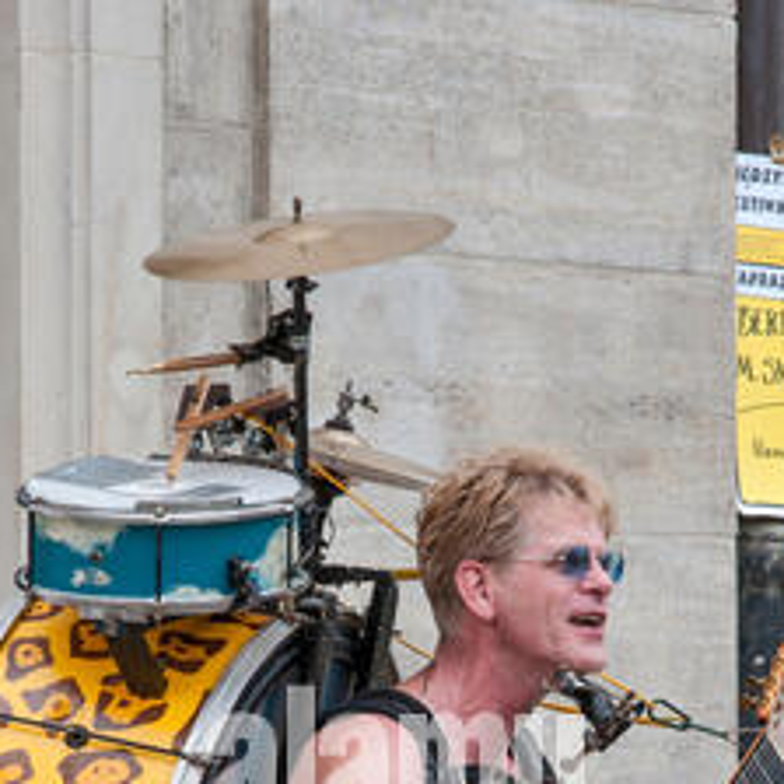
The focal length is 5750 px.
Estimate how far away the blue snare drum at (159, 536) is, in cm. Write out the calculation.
Edge pixels: (25, 533), (298, 542)
Actual size ~ 34.2 cm
Size in pixels = sqrt((298 - 25)**2 + (542 - 533)**2) = 273 px
Depth = focal length * actual size / size in pixels = 5750 * 34.2 / 273 = 720.3 cm
